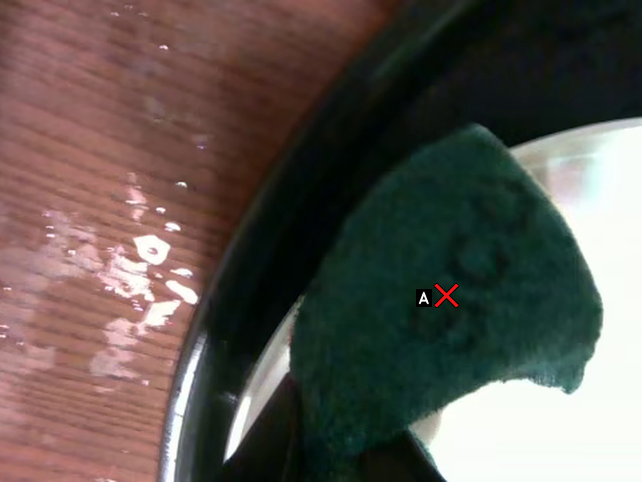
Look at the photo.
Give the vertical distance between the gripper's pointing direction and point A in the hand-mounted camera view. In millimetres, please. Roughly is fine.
Up by 31 mm
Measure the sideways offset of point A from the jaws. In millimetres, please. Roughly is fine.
Right by 21 mm
